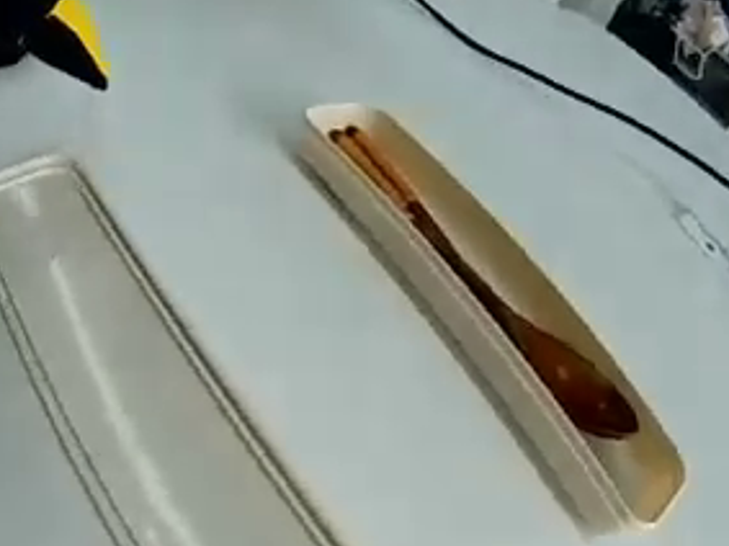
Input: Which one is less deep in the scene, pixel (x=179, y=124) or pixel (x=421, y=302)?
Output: pixel (x=421, y=302)
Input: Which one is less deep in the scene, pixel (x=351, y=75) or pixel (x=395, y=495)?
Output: pixel (x=395, y=495)
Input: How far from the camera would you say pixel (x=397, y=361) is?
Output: 20.7 centimeters
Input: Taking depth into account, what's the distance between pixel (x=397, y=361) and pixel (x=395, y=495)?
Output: 5.4 centimeters
